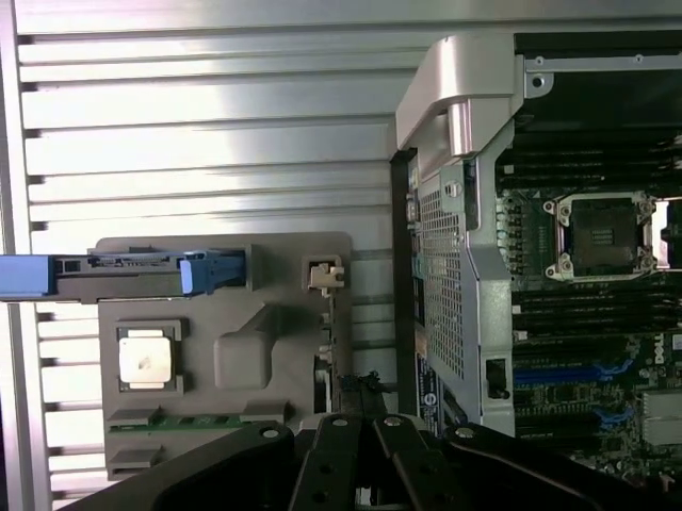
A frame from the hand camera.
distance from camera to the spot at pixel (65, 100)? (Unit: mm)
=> 361
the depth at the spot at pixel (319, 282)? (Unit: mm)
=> 244
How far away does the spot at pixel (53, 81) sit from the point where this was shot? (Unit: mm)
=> 361
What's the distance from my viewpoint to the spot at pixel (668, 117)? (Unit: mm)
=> 329
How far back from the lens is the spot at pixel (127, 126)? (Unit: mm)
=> 364
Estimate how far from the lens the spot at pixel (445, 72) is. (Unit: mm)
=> 204
